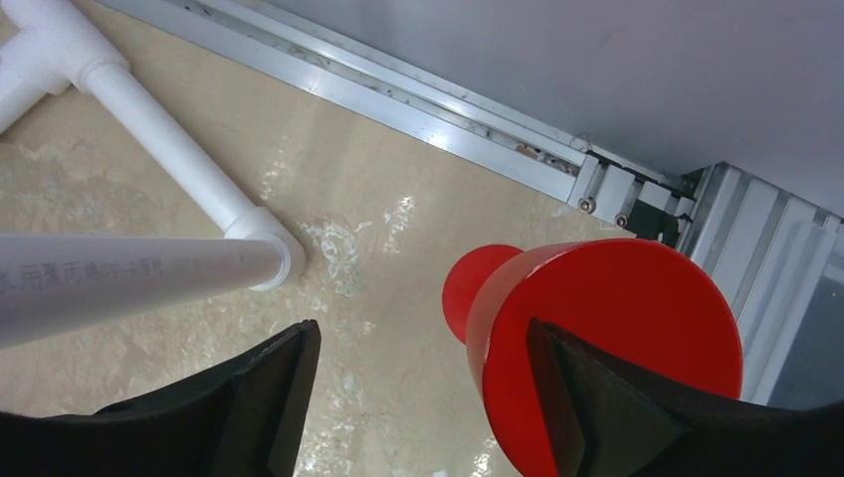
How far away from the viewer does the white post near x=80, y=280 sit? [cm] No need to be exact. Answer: 10 centimetres
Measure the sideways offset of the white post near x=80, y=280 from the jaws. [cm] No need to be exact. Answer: left by 8 centimetres
